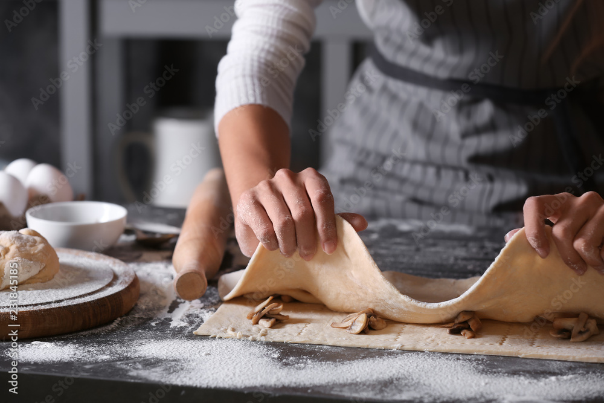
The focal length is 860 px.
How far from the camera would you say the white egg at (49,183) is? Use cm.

98cm

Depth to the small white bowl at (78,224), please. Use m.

0.89m

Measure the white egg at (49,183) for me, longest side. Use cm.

6cm

